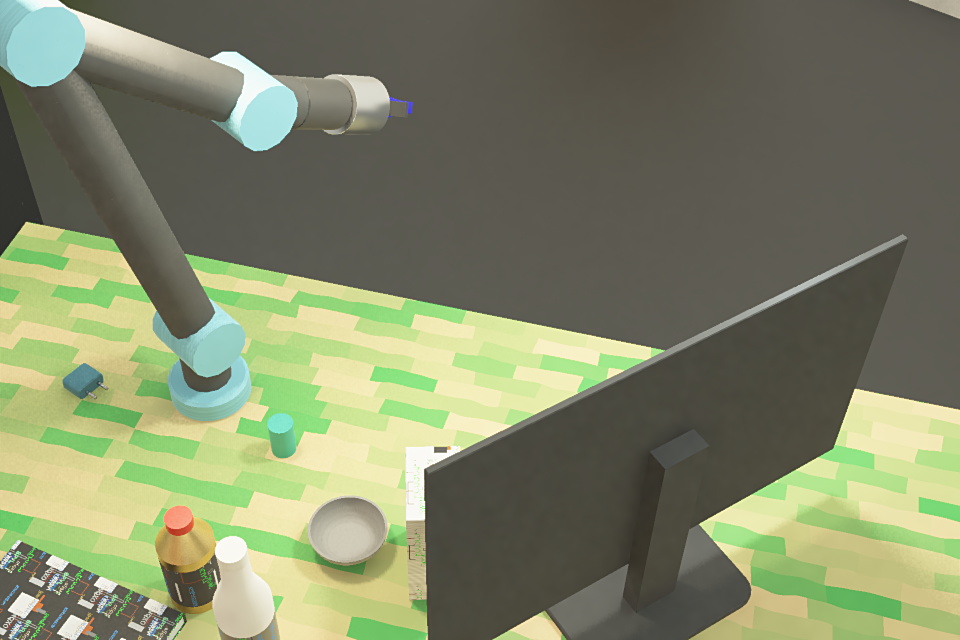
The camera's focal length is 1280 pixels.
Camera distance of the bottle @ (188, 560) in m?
Roughly 1.37 metres from the viewpoint.
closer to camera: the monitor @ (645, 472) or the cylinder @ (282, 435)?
The monitor is in front.
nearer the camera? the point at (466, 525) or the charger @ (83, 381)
Pretty sure it's the point at (466, 525).
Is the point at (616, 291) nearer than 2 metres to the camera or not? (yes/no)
no
